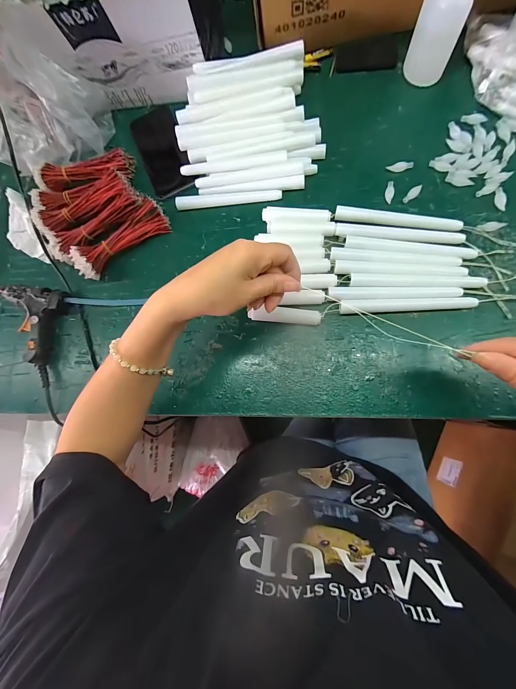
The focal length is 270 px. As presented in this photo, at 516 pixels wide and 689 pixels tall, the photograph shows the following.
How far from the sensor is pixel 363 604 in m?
0.185

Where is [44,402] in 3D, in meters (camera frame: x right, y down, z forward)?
(-0.300, 0.081, 0.386)

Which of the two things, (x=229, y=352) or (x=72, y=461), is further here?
(x=229, y=352)

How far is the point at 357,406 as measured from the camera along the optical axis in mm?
319

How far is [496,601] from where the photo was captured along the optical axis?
206 millimetres

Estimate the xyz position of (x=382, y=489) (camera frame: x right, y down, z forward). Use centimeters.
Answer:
(16.0, 18.6, 35.3)

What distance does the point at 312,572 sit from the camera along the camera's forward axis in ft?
0.692

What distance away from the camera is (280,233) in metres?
0.358

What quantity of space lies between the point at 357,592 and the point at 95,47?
2.165 feet

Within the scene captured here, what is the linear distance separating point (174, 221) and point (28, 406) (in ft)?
1.094

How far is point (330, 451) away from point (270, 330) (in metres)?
0.293

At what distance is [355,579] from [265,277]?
24.9 cm

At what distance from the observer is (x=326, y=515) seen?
29.0 centimetres

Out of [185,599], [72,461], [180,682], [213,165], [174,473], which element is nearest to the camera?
[180,682]

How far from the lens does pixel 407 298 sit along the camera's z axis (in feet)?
1.072

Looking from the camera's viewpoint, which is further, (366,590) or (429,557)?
(429,557)

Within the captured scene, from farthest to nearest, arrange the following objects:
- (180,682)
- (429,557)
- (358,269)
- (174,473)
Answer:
(174,473) > (358,269) > (429,557) > (180,682)

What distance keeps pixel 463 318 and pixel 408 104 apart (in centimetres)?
30.7

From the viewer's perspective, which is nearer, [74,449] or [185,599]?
[185,599]

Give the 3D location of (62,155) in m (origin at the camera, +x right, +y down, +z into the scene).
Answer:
(-0.298, -0.287, 0.418)

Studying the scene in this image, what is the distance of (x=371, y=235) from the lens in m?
0.344

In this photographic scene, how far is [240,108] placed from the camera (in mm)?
378

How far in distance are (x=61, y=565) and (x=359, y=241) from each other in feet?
1.359
